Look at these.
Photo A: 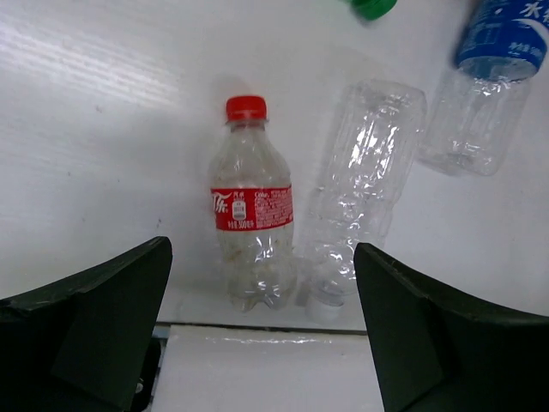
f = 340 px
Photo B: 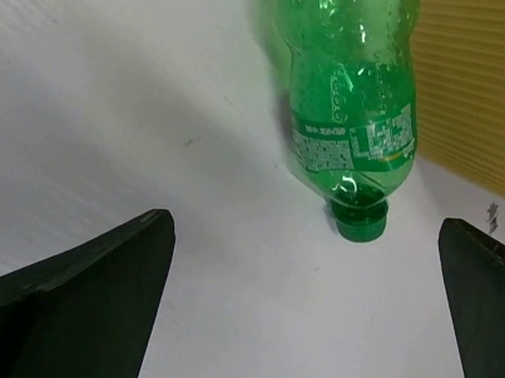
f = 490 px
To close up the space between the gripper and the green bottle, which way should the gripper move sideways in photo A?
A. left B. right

B

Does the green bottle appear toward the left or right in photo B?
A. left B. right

B

